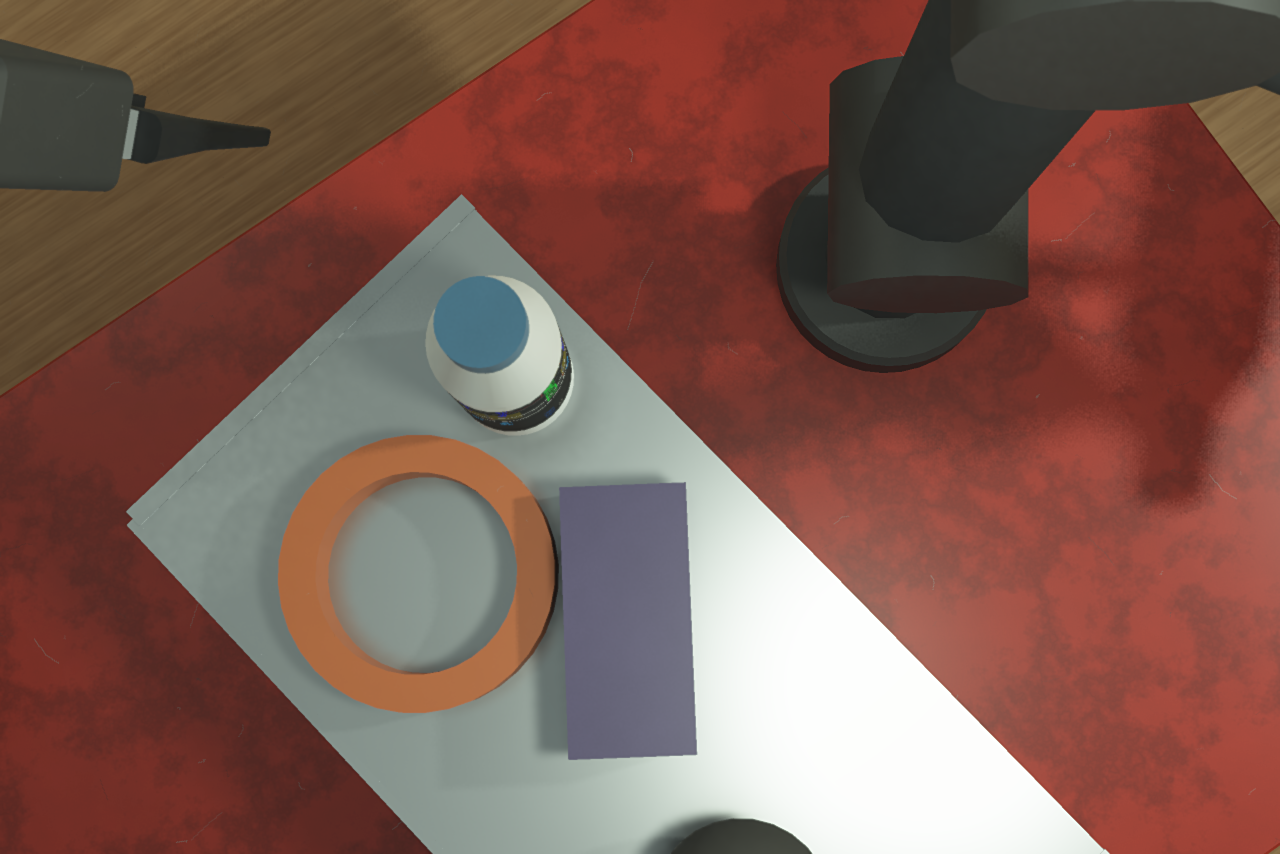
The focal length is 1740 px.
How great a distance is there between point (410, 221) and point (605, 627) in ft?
1.450

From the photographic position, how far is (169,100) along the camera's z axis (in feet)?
5.402

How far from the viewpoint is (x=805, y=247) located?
3.190 feet

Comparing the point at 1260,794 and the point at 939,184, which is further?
the point at 1260,794

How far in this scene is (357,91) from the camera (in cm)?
164.4

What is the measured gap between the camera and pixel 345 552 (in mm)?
678

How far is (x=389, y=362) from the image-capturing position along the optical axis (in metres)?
0.686

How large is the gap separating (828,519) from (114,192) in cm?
92.6

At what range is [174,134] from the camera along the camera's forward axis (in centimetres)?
57.5

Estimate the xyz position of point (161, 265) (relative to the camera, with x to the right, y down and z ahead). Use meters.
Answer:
(-0.448, -0.151, 1.629)

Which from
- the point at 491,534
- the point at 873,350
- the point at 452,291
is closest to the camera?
the point at 452,291

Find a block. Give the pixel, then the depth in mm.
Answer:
[627,621], 636 mm

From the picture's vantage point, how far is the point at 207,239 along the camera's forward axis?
1.630m

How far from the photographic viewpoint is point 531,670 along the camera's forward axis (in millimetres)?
671

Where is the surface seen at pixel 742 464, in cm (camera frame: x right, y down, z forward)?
(5.9, 2.1, 99.4)

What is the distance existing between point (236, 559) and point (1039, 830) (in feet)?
1.070

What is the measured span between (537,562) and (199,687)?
407 mm

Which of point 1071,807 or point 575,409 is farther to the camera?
point 1071,807
